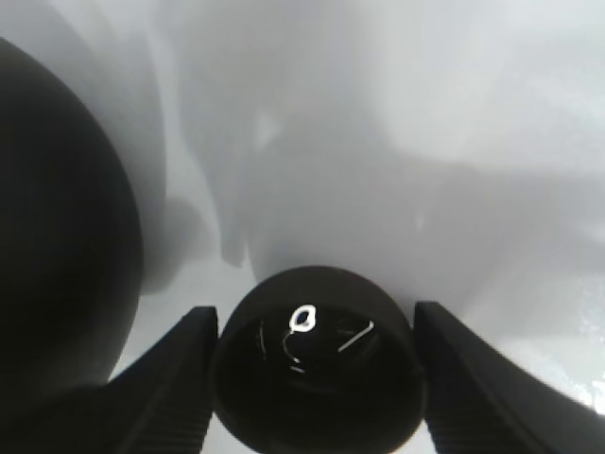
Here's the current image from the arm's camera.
| the teacup seen at (318, 368) depth (inches) | 5.9 |
| range to the spot at (211, 208) (inches) | 6.5 |
| the spot at (506, 44) depth value (inches) | 5.0 |
| nearer the camera, the spot at (107, 440) or the spot at (271, 395) | spot at (107, 440) |
